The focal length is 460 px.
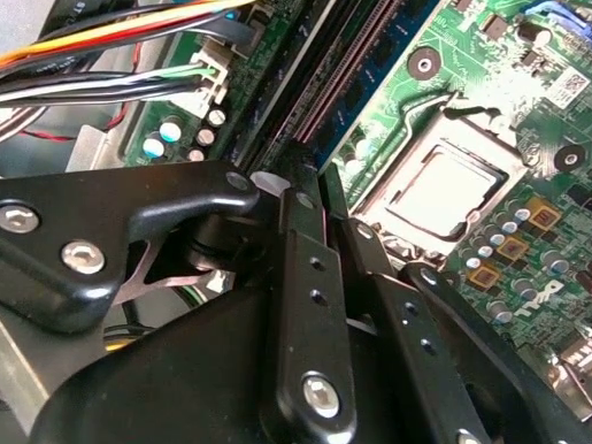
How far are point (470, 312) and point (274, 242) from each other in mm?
52

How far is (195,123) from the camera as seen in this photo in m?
0.167

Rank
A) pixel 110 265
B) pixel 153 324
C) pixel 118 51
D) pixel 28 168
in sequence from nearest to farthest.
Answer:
pixel 110 265, pixel 118 51, pixel 28 168, pixel 153 324

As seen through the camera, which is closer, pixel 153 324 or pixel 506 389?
pixel 506 389

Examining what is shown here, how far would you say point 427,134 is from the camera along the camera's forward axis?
0.174 meters

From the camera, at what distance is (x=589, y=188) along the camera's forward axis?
0.640ft

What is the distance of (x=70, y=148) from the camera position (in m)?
0.190

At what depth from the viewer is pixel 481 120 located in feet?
0.571

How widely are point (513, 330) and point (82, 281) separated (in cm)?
22.9

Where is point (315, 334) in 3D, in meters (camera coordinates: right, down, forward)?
(0.003, 0.019, 0.080)

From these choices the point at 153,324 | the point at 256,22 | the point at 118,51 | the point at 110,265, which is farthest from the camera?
the point at 153,324

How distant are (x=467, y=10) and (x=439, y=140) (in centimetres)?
4.6

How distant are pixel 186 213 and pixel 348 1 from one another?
3.57 inches

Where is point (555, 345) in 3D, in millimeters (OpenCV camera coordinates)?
(136, 65, 247)

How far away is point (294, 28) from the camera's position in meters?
0.150

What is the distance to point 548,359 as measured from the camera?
252 millimetres

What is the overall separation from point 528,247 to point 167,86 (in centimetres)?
17.0

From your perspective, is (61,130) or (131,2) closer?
(131,2)

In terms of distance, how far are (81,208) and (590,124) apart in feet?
0.605

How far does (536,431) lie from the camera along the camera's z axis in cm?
8.8

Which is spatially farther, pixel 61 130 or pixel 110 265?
pixel 61 130

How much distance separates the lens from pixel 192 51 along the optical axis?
0.155 meters

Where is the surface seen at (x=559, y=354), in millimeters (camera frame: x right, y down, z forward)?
(138, 70, 248)
